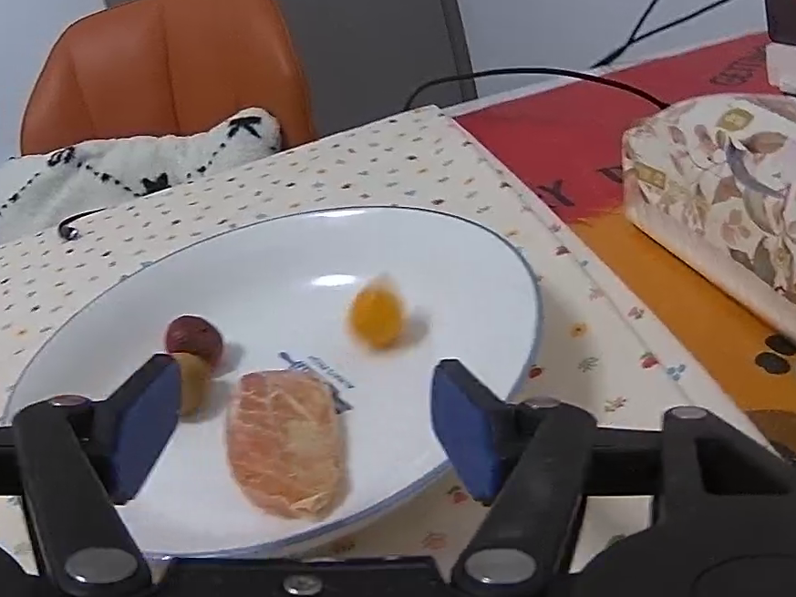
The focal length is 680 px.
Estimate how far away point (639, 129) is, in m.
0.293
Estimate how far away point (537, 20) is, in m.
1.358
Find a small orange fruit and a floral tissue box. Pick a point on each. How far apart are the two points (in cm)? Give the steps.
Small orange fruit: pixel (377, 311), depth ≈ 26.9 cm
Floral tissue box: pixel (762, 191), depth ≈ 21.0 cm
Gap across the image ≈ 14.8 cm
Depth gap = 26.9 − 21.0 = 5.9 cm
Distance = √(gap across the image² + depth gap²) = √(14.8² + 5.9²) = 15.9 cm
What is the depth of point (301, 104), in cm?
87.2
